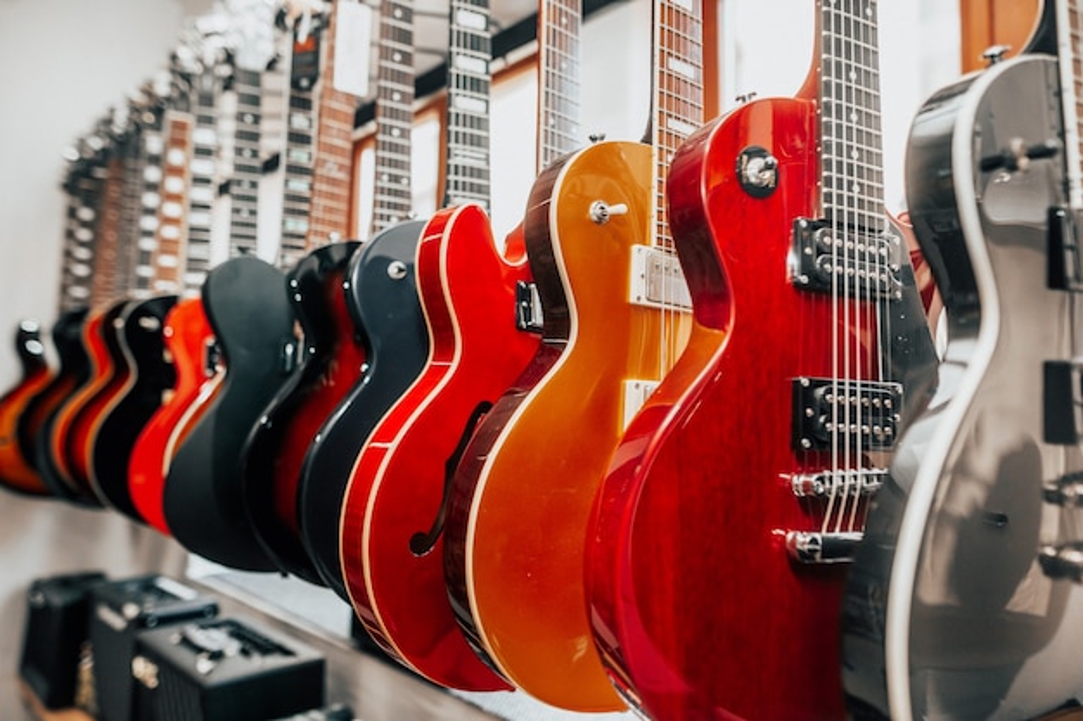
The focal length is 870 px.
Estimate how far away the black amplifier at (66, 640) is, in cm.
220.3
